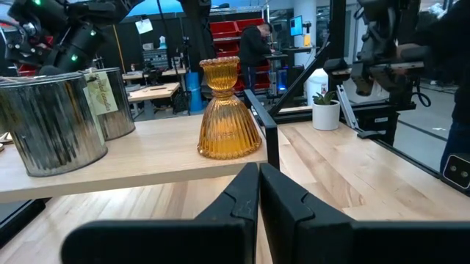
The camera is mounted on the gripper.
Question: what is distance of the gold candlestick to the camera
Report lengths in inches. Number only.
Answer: 8.8

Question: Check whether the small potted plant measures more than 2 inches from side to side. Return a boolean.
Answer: True

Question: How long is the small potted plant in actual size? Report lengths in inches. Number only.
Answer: 4.2

